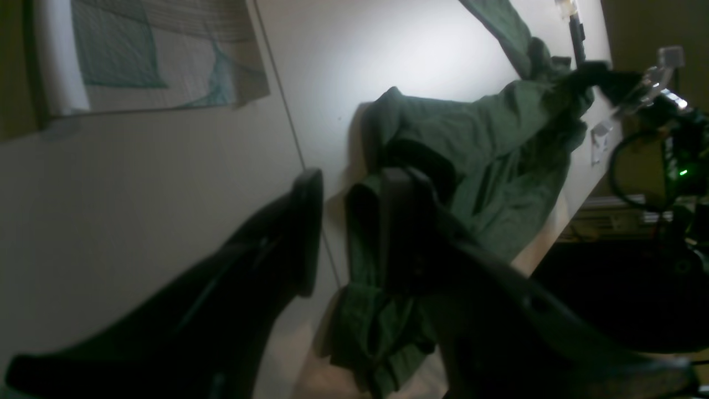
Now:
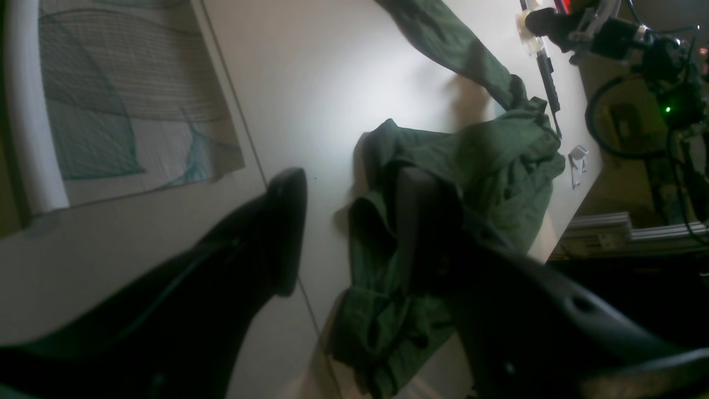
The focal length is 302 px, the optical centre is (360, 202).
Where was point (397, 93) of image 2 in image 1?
[426, 40]
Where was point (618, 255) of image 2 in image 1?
[629, 238]
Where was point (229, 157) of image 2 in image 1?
[253, 83]
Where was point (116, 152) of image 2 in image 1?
[137, 62]
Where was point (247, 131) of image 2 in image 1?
[272, 58]
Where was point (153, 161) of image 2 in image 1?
[175, 77]
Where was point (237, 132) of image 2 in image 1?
[262, 58]
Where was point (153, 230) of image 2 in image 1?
[175, 149]
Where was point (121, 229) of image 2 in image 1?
[142, 144]
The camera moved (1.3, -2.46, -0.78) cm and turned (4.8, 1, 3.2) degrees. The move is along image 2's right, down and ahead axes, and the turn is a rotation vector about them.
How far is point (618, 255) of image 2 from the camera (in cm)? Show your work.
Match in image 1: (629, 238)
Lens distortion: small
With the camera's turn undone = (629, 238) rotated by (-4.8, -1, -3.2) degrees = (625, 248)
Shift in x = 625 - 618 = 7 px, too small to triangulate
Depth ≈ 93.7 cm
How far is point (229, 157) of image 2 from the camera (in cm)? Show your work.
Match in image 1: (253, 83)
Lens distortion: small
With the camera's turn undone = (253, 83) rotated by (-4.8, -1, -3.2) degrees = (244, 117)
Shift in y = 117 - 157 = -40 px
Pixels from centre = 117 - 202 = -85 px
Depth = (focal length × move down - pixels from centre × move ahead) / shift = (302 × (-2.46) - (-85) × (-0.78)) / (-40) = (-742.92 - 66.3) / (-40) = -809.22 / (-40) = 20.2 cm
